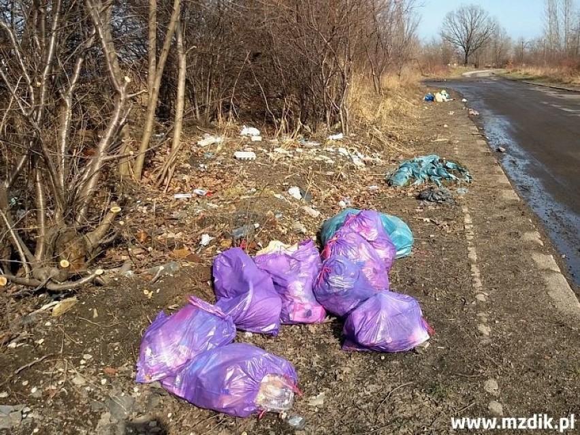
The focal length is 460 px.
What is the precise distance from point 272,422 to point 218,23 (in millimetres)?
7449

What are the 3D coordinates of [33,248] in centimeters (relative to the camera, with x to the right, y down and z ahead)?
(-212, 25, 381)

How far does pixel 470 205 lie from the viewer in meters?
5.95

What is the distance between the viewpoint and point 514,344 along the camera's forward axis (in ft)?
10.3

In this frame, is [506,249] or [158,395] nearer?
[158,395]

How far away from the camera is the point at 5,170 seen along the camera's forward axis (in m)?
3.62

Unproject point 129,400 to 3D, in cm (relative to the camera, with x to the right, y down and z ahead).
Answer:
(-92, 105, 265)

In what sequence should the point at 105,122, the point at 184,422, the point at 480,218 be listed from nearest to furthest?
1. the point at 184,422
2. the point at 105,122
3. the point at 480,218

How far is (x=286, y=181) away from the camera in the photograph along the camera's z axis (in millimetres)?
5977

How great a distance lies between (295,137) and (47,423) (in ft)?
21.8

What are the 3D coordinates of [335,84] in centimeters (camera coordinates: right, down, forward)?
(91, -263, 913)

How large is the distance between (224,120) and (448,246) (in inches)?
228

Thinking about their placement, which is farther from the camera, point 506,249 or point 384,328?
point 506,249

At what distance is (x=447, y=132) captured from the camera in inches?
444

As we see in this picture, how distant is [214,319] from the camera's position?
9.96 ft

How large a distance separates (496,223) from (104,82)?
4.58 metres

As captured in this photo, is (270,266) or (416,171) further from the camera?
(416,171)

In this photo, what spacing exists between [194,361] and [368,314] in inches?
45.9

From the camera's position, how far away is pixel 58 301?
3240 mm

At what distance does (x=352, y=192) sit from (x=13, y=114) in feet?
13.7

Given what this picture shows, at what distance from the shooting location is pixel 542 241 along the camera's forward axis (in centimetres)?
486

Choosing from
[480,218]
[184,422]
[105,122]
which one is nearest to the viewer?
[184,422]

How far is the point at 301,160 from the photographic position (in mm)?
6977
